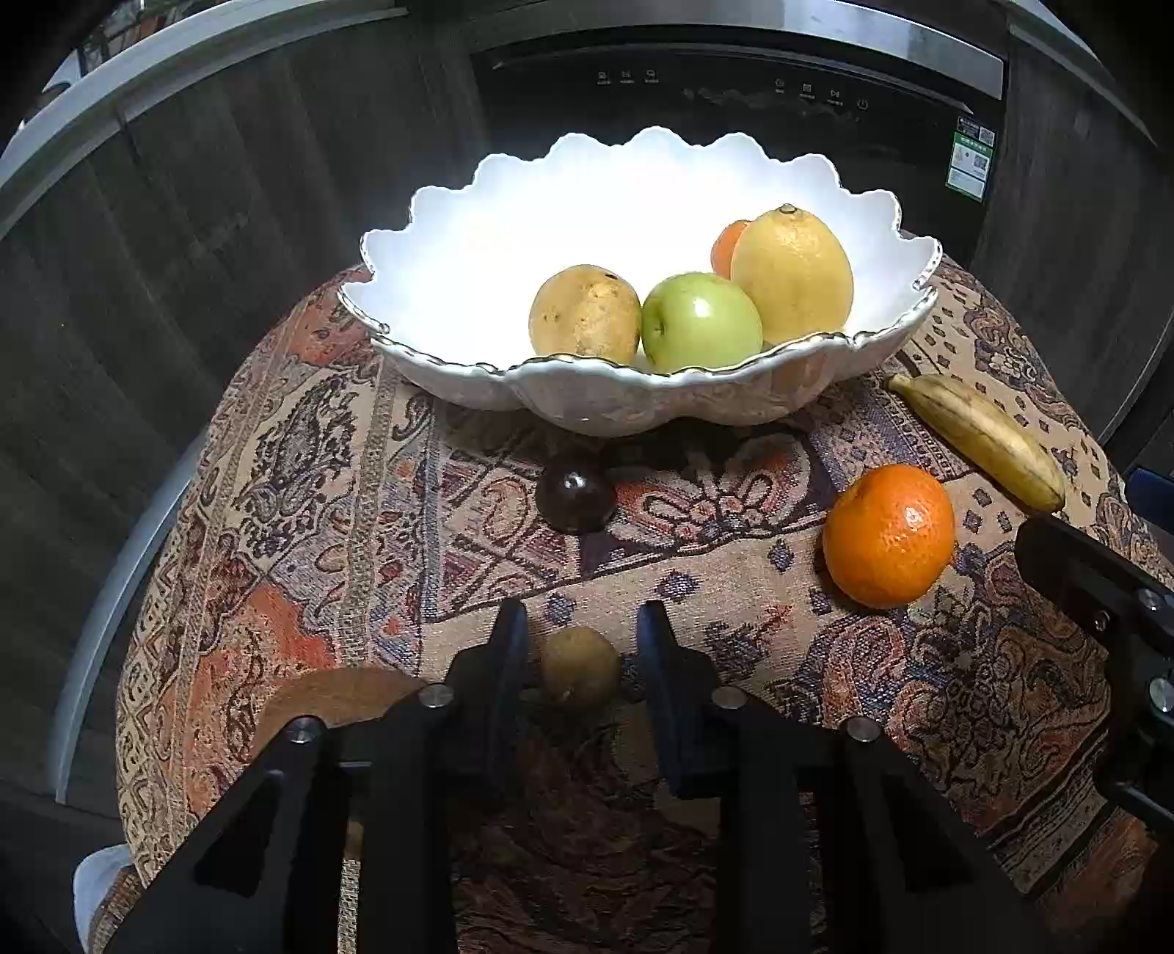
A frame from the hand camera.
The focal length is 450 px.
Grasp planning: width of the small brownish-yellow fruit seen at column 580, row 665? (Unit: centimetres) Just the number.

2.2

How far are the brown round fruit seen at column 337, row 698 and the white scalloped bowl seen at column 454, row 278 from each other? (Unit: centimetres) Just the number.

21.8

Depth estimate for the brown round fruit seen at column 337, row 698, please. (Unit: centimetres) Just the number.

9.0

